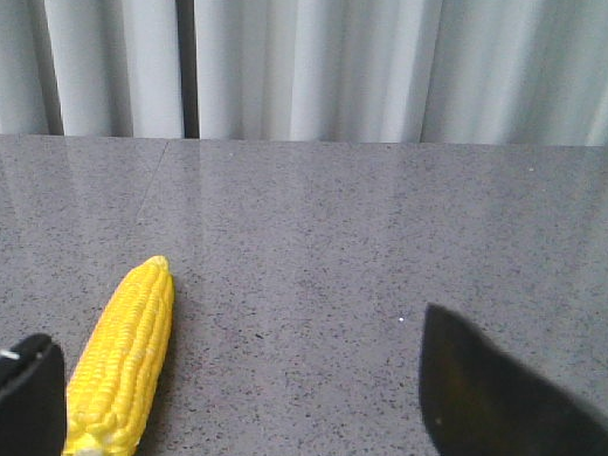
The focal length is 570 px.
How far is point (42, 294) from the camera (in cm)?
45.3
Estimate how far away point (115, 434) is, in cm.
29.5
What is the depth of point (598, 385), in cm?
37.1
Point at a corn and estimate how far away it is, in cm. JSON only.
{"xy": [115, 378], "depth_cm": 31.0}
